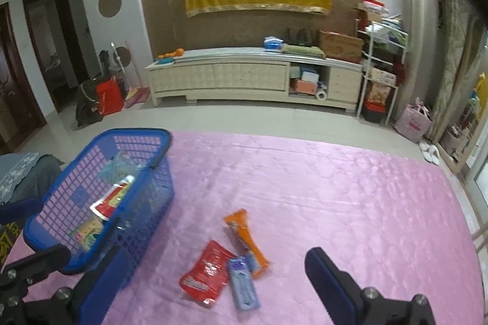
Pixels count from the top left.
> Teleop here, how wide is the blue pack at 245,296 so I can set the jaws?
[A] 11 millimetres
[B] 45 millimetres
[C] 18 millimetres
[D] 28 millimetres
D
